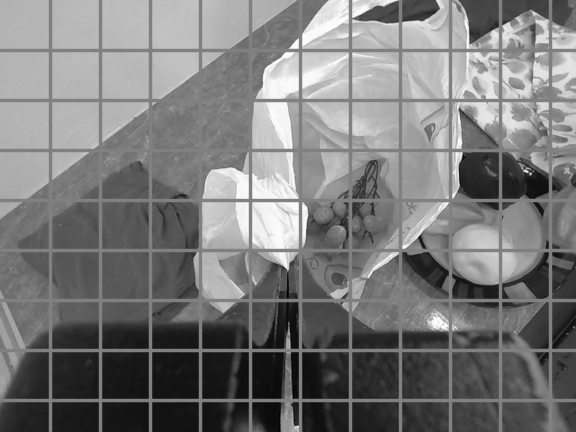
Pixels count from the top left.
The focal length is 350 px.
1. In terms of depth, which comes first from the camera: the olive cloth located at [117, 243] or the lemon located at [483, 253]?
The lemon
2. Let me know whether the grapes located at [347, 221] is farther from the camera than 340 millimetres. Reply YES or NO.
YES
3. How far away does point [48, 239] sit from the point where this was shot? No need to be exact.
545 millimetres
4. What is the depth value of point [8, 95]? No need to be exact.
528 millimetres
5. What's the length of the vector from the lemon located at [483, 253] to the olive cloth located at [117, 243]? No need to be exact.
506 millimetres
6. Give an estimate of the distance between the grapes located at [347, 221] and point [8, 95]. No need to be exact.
541 millimetres
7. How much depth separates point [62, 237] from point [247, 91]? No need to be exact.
121 millimetres
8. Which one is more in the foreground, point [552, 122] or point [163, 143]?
Point [552, 122]
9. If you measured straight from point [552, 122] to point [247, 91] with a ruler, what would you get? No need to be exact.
499 millimetres
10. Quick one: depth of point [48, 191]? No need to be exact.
638 millimetres
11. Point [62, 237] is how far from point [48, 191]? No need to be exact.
150 millimetres
